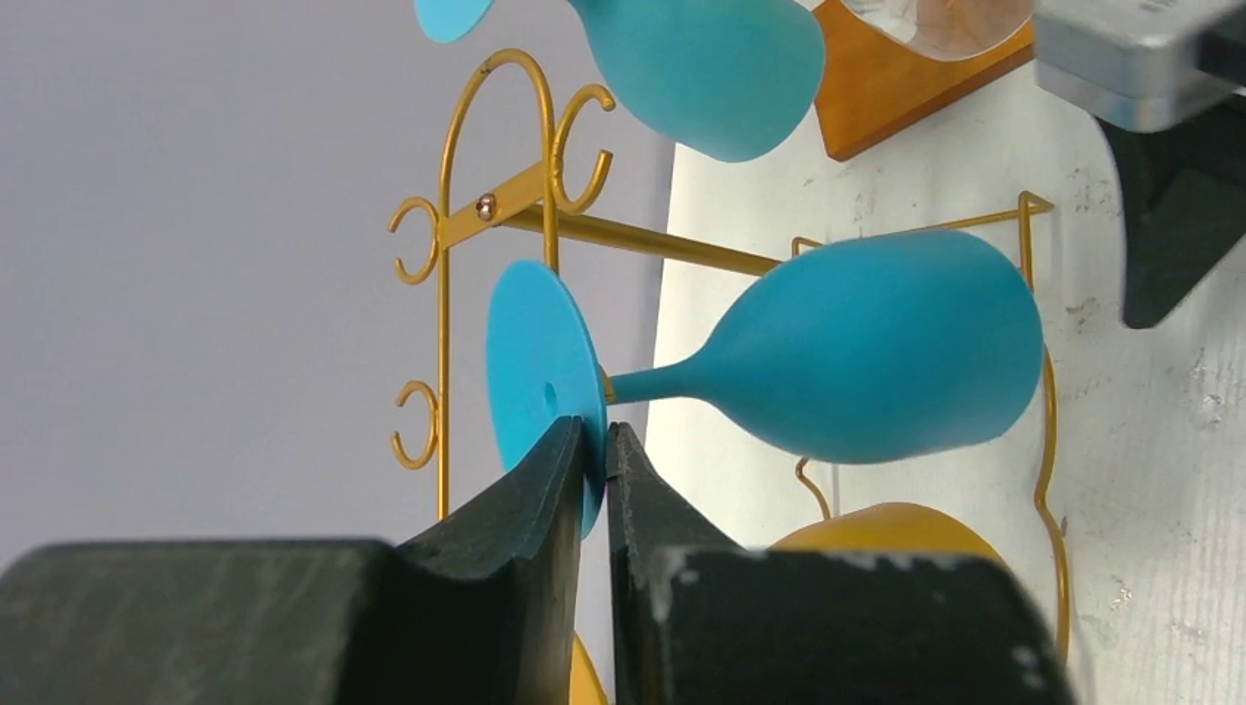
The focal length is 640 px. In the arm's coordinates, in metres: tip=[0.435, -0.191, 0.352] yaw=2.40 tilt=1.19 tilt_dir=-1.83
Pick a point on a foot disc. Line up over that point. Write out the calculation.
Foot disc: at (537, 375)
Going straight down, the gripper lands at: (741, 429)
Offset right in the picture ~ -0.021 m
Offset up in the picture ~ 0.014 m
Picture right, in the arm's axes = (cos(yaw), sin(yaw)) = (cos(2.40), sin(2.40)) = (-0.737, 0.675)
Picture up, in the arm's axes = (-sin(yaw), cos(yaw)) = (-0.675, -0.737)
Move = offset right * picture right + offset up * picture up = -0.021 * (-0.737, 0.675) + 0.014 * (-0.675, -0.737) = (0.006, -0.024) m
Goal = tip + move = (0.435, -0.191) + (0.006, -0.024) = (0.441, -0.215) m
Distance to move = sqrt(0.006**2 + (-0.024)**2) = 0.025 m
Lined up already (within 0.02 m)? 0.025 >= 0.02, so no
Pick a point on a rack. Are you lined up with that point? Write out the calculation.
Rack: at (445, 294)
Going straight down, the gripper lands at: (741, 429)
Offset right in the picture ~ -0.117 m
Offset up in the picture ~ 0.050 m
Picture right, in the arm's axes = (cos(yaw), sin(yaw)) = (cos(2.40), sin(2.40)) = (-0.737, 0.675)
Picture up, in the arm's axes = (-sin(yaw), cos(yaw)) = (-0.675, -0.737)
Move = offset right * picture right + offset up * picture up = -0.117 * (-0.737, 0.675) + 0.050 * (-0.675, -0.737) = (0.052, -0.116) m
Goal = tip + move = (0.435, -0.191) + (0.052, -0.116) = (0.487, -0.307) m
Distance to move = sqrt(0.052**2 + (-0.116)**2) = 0.127 m
Lined up (within 0.02 m)? 0.127 >= 0.02, so no
